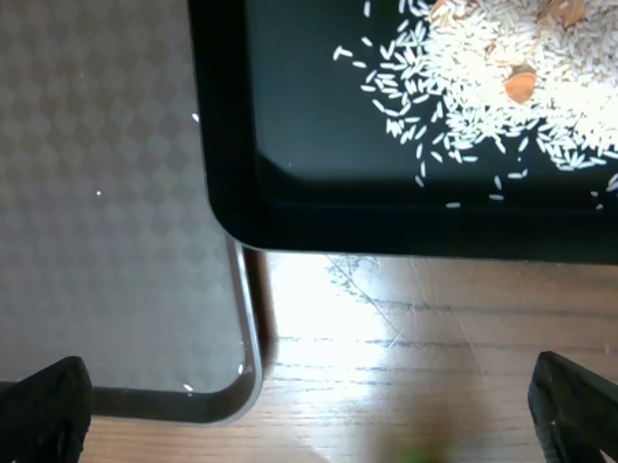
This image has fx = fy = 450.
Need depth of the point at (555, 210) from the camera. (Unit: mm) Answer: 205 millimeters
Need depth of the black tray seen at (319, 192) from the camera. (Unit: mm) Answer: 224 millimeters
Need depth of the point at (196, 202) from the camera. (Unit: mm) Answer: 237 millimeters
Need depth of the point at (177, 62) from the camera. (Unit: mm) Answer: 215 millimeters
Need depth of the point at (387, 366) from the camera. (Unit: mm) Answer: 251 millimeters
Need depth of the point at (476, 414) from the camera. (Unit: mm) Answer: 249 millimeters
